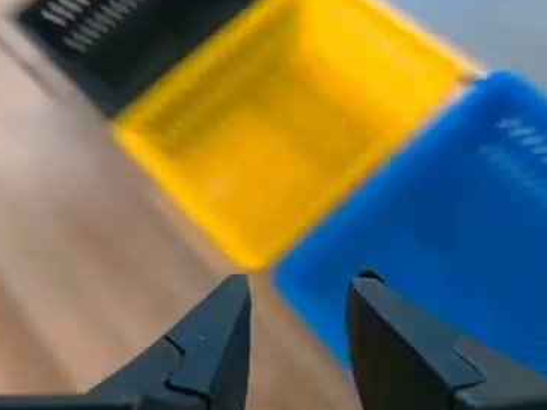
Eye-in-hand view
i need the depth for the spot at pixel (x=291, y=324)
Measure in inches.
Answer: Roughly 12.4 in
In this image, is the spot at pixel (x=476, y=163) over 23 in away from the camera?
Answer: No
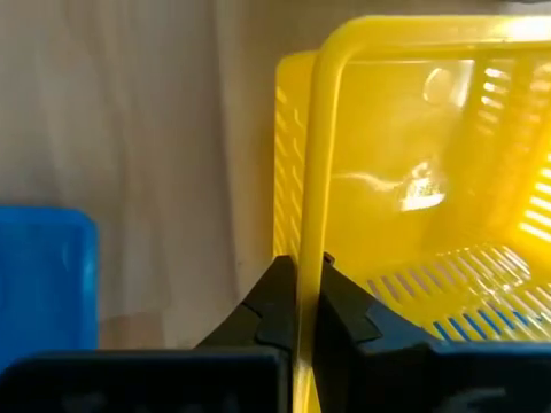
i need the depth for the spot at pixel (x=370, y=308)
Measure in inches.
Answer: Roughly 2.9 in
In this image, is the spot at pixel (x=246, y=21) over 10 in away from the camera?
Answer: No
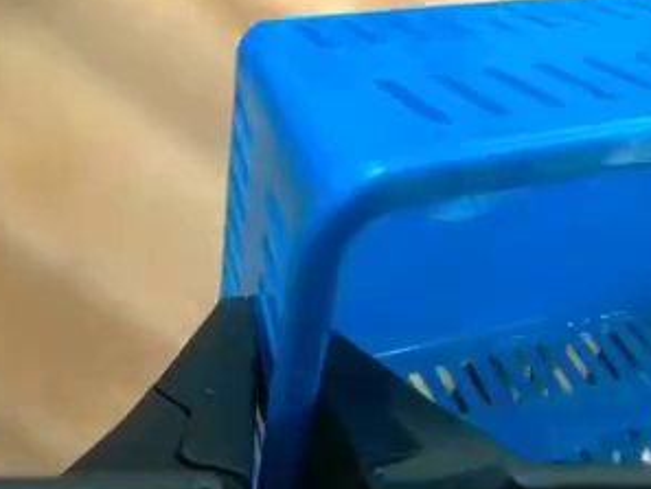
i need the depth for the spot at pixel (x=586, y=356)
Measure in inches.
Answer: Roughly 7.3 in
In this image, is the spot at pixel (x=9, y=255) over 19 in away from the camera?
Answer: No
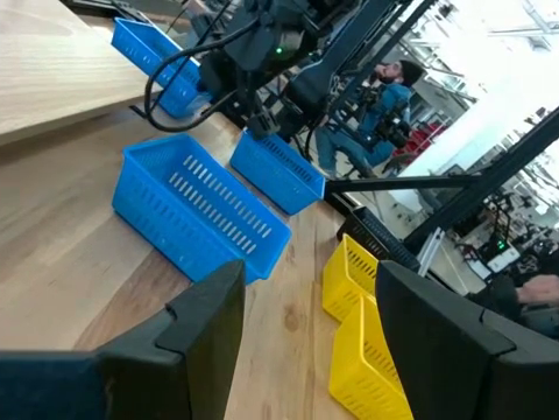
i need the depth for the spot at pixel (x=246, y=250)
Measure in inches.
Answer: Roughly 16.3 in
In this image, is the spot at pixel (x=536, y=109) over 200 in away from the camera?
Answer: No
